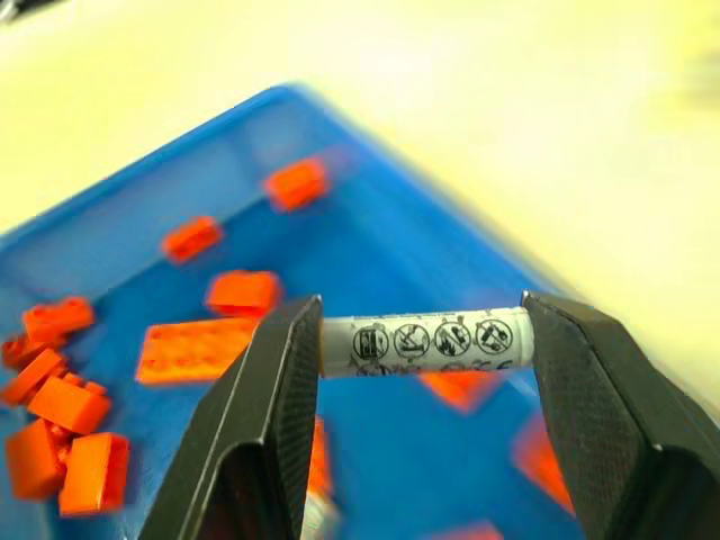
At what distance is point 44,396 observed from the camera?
0.22m

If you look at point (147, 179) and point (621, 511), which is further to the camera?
point (147, 179)

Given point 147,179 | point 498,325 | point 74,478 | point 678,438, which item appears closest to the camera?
point 678,438

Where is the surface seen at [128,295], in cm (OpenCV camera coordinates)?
(-13.4, 1.5, 26.2)

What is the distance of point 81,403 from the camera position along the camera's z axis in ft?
0.71

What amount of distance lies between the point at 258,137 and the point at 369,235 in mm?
91

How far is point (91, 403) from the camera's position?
217 millimetres

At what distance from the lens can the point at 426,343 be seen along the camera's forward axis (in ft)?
0.32

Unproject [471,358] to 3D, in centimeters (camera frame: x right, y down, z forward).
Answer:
(2.6, 1.9, 9.7)

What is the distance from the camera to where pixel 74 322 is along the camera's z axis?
0.25 m

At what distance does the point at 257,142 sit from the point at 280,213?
0.04m

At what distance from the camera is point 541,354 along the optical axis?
0.301 feet

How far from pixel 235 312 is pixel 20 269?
0.12 m

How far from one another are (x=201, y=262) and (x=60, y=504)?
0.443 ft

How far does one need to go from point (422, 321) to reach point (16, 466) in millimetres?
212

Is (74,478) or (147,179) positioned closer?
(74,478)

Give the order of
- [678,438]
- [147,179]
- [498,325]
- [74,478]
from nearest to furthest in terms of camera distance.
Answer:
[678,438] < [498,325] < [74,478] < [147,179]

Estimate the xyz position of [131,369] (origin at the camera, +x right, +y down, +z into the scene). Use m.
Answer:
(-0.118, 0.053, 0.233)

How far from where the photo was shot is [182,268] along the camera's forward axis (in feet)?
0.87

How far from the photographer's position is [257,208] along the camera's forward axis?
0.28 metres

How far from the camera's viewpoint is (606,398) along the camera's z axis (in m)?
0.06

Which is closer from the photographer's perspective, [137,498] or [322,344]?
[322,344]
